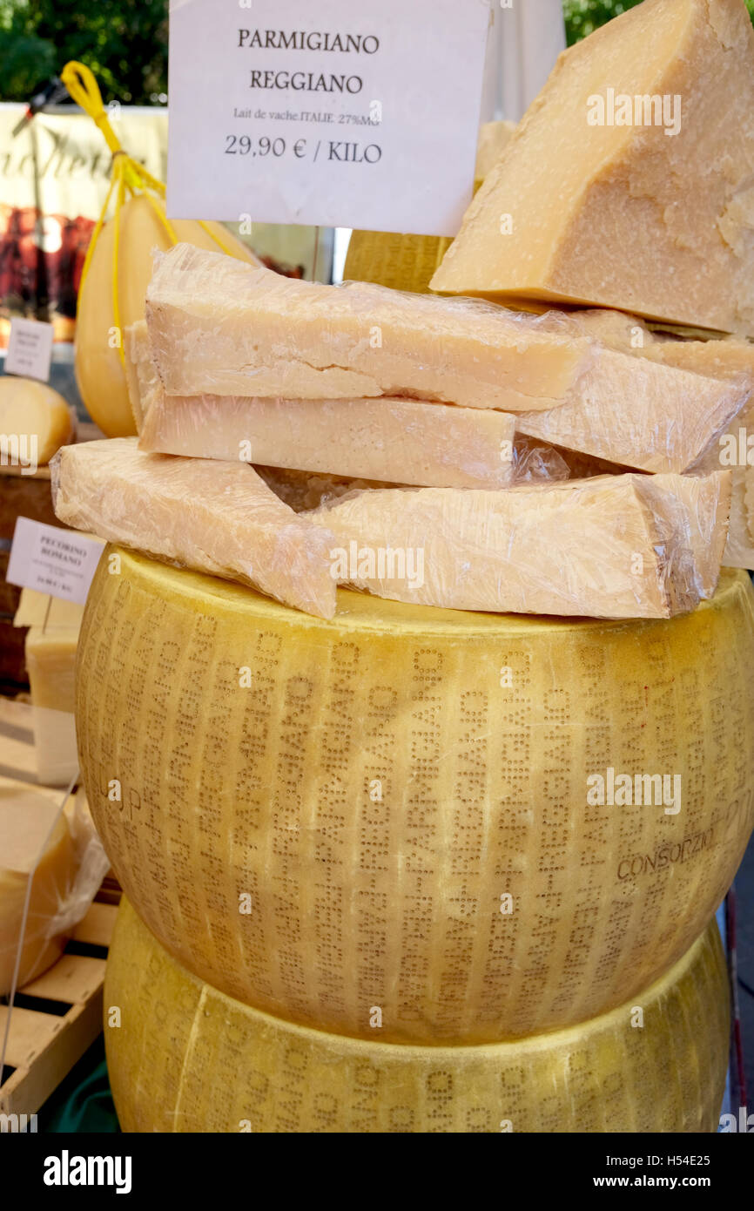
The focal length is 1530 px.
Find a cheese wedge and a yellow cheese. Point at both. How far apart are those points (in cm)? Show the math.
Cheese wedge: pixel (346, 339), depth ≈ 92.6 cm
Yellow cheese: pixel (409, 1084), depth ≈ 95.9 cm
Difference in the image plane ≈ 46.4 cm
Depth difference = 95.9 − 92.6 = 3.3 cm
Distance = √(difference in the image plane² + depth difference²) = √(46.4² + 3.3²) = 46.5 cm
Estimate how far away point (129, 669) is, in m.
0.956
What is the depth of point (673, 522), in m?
0.896
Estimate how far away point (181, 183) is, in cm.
110.9
